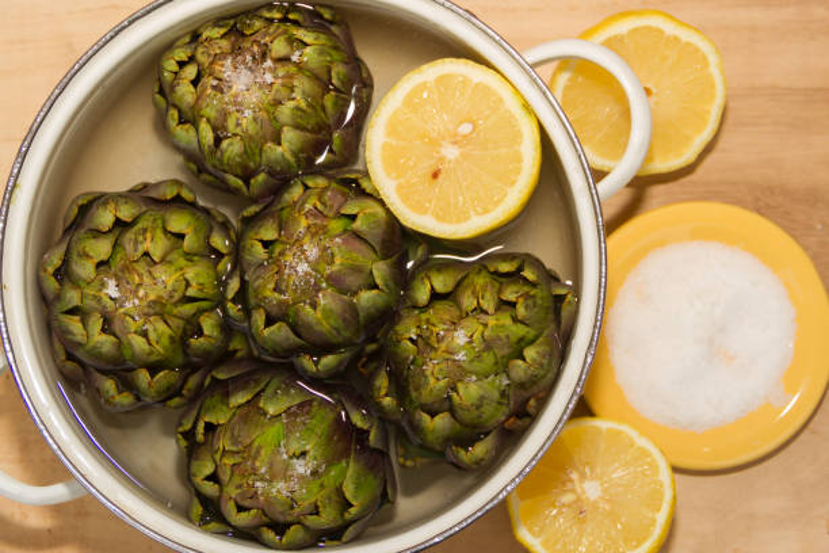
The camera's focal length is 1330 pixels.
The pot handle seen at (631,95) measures 5.4 centimetres across.
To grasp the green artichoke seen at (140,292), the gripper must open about 7.1 centimetres.
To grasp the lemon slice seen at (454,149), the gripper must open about 6.6 centimetres.
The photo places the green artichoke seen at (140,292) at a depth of 48.0 centimetres.
